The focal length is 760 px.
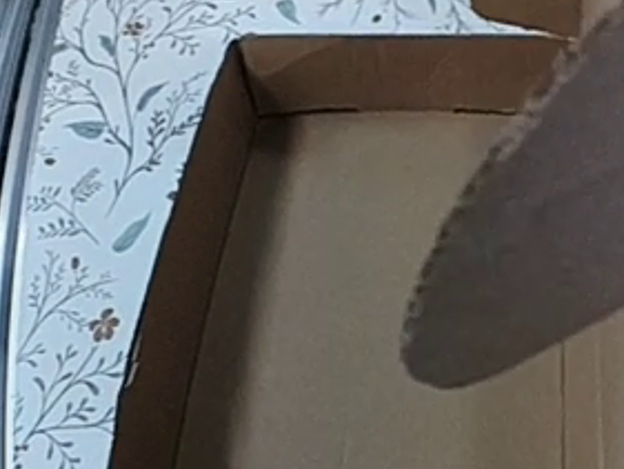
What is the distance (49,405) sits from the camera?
0.39m

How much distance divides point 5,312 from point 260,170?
172 mm

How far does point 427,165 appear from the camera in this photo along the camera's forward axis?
1.369 ft

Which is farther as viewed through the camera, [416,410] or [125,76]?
[125,76]

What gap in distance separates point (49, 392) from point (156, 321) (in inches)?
3.79

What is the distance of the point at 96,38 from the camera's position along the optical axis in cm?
54.2

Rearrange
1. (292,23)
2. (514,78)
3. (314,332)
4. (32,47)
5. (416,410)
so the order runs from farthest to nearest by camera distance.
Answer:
(32,47) > (292,23) > (514,78) > (314,332) > (416,410)

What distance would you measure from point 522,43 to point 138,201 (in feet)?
0.78

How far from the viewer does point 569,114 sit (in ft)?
0.31

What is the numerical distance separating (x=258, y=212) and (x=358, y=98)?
89mm

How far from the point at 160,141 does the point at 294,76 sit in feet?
0.32

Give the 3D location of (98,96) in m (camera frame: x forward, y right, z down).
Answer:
(0.506, -0.148, -0.095)

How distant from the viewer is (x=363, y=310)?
0.38 m

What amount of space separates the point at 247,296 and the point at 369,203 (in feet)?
0.27

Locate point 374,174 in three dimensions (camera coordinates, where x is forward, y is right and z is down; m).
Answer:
(0.421, 0.034, -0.033)

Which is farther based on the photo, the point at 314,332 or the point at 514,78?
the point at 514,78

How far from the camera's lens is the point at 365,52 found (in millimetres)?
413

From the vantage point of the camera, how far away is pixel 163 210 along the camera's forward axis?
441 millimetres

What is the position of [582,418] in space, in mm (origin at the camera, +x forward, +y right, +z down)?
(316, 120, 82)

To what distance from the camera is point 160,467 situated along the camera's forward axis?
33.7cm

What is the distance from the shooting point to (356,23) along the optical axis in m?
0.49

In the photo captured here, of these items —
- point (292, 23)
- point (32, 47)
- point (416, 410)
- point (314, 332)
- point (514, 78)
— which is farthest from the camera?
point (32, 47)

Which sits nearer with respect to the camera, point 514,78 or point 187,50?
point 514,78
